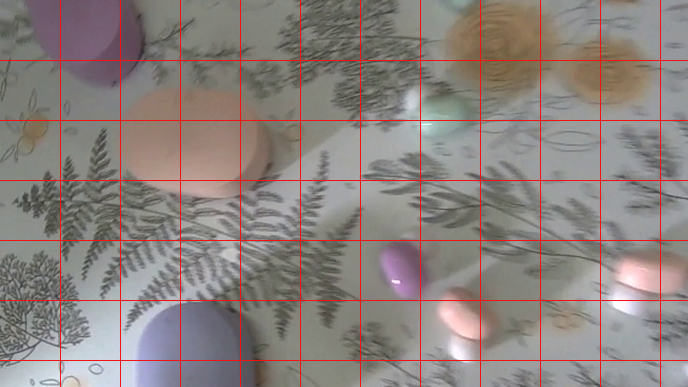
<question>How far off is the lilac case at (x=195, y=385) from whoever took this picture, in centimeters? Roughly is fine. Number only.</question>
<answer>17</answer>
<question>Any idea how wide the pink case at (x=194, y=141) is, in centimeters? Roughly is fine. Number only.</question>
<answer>6</answer>
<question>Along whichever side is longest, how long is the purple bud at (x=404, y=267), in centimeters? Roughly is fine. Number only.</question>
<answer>2</answer>
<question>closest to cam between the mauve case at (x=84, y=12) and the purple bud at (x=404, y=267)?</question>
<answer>purple bud</answer>
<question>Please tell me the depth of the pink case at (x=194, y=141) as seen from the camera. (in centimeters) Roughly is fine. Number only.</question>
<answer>18</answer>
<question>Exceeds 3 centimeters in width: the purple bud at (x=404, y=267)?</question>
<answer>nope</answer>
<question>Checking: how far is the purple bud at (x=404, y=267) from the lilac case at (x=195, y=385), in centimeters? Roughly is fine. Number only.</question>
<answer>9</answer>
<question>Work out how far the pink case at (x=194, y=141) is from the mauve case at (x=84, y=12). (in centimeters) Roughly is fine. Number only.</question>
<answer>8</answer>
